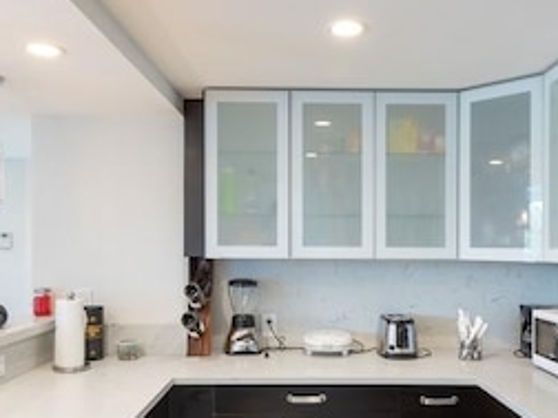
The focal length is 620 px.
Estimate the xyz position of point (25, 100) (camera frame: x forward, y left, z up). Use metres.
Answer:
(2.84, 1.11, 0.47)

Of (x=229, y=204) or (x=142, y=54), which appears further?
(x=229, y=204)

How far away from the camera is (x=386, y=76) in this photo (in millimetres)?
2704

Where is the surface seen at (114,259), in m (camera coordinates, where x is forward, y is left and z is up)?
(3.12, 0.80, -0.26)

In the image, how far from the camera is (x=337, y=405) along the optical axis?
8.32 ft

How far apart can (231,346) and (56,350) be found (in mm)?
792

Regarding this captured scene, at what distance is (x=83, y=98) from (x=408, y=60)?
4.58 feet

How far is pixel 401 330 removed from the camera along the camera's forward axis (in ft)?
9.54

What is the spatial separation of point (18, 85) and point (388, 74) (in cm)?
151

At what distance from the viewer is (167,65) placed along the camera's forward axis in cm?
259

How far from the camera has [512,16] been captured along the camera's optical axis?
200cm

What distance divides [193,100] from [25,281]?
3.27 metres

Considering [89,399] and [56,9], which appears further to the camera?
[89,399]

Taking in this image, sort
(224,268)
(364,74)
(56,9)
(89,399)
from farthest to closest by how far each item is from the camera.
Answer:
(224,268)
(364,74)
(89,399)
(56,9)

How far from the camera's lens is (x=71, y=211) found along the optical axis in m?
3.14

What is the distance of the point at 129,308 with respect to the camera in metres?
3.10

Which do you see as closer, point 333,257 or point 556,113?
point 556,113

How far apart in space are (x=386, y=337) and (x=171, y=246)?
3.73 feet

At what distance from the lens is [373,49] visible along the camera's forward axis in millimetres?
2349

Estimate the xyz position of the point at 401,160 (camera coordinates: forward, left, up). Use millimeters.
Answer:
(2943, -593, 228)

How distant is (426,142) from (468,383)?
113 cm

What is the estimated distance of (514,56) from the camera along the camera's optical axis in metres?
2.41

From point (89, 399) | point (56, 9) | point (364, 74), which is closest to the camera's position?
point (56, 9)
